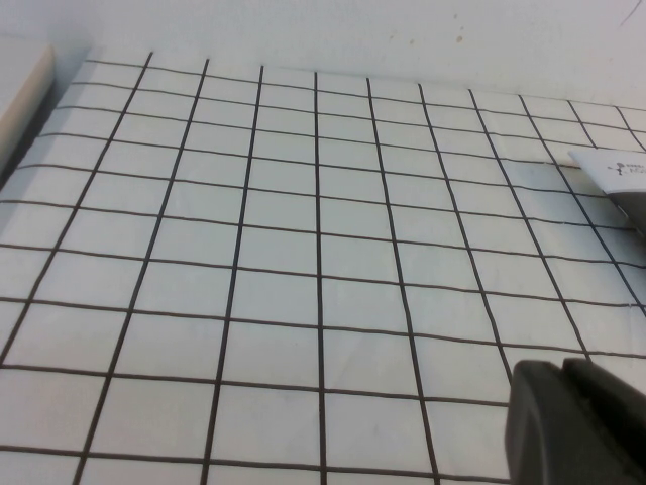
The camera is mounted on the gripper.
Prompt: I want to know how far the pale slab located at 20,96 is from the camera. [m] Tell me briefly.
Response: Roughly 0.476 meters from the viewpoint.

Prompt: What's the z-distance of the point at 597,179 from the camera? [m] Answer in a sentence.
Response: Its depth is about 0.460 meters.

Prompt: Who's closer to the camera, the point at 451,399 or the point at 609,305? Tell me briefly.
Response: Closer: the point at 451,399

Prompt: From where the camera sits, does the point at 242,119 lie nearer than the point at 15,228?
Response: No.

Prompt: Which object has the greater depth, the point at 445,330 or the point at 401,36? Answer in a sentence.
Response: The point at 401,36 sits farther back.

